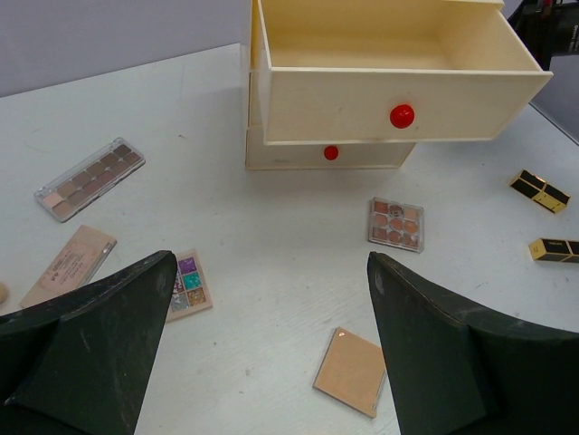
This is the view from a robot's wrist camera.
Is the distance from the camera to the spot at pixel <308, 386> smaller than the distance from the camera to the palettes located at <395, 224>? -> Yes
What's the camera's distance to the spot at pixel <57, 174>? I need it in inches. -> Close to 17.8 inches.
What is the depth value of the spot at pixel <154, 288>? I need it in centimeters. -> The spot at pixel <154, 288> sits about 12.8 centimeters away.
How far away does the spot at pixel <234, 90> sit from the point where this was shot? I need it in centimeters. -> It's about 56.8 centimeters away.
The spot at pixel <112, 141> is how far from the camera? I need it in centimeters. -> Estimated at 48.4 centimeters.
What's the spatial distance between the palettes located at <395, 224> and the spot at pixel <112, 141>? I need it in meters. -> About 0.399 meters.
